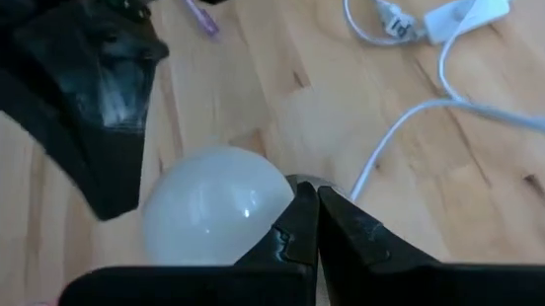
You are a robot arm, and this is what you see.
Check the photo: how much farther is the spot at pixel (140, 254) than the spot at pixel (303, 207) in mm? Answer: 191 millimetres.
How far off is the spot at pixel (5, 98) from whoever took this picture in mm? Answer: 125 millimetres.
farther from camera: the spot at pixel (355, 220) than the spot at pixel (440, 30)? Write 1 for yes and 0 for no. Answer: 0
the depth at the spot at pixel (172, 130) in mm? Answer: 311 millimetres.
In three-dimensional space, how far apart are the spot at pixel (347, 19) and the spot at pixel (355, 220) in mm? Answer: 264 millimetres.
